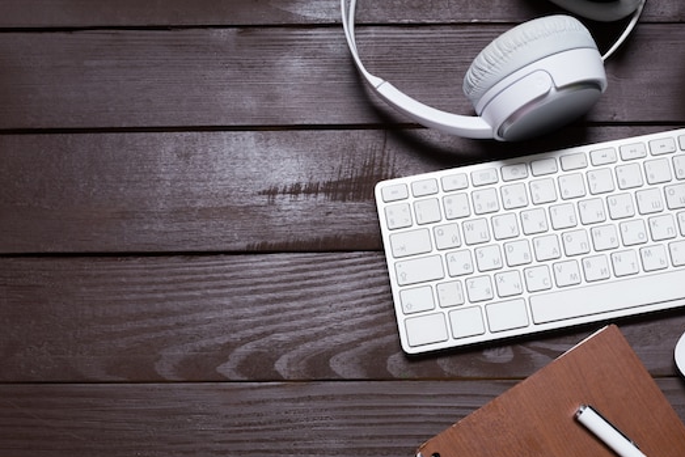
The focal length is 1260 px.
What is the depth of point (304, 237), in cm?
81.6
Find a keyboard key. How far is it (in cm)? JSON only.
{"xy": [616, 295], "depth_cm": 78.3}
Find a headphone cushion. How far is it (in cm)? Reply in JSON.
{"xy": [524, 50], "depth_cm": 75.7}
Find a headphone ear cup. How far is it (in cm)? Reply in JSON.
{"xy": [536, 76], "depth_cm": 75.6}
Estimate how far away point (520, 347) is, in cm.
79.7
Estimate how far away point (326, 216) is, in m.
0.817
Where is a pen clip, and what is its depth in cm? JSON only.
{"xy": [607, 420], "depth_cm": 77.8}
